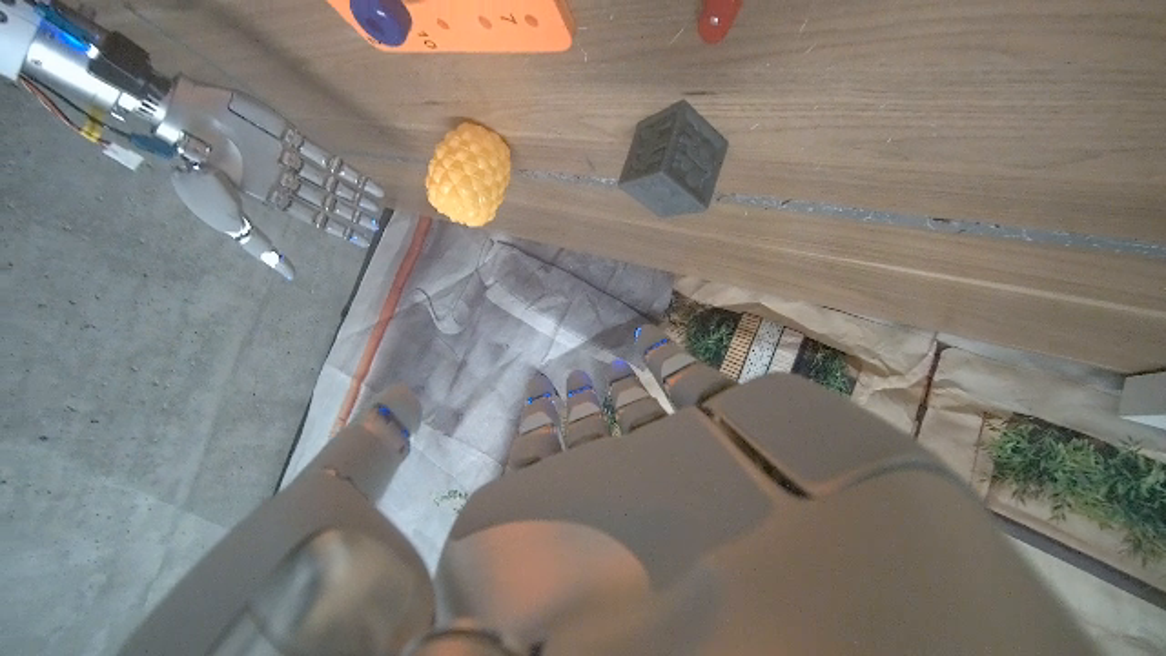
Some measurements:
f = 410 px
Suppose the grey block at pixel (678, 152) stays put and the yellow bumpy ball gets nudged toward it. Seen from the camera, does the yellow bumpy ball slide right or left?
Right
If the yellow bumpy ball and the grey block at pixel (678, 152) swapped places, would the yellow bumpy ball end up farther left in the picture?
No
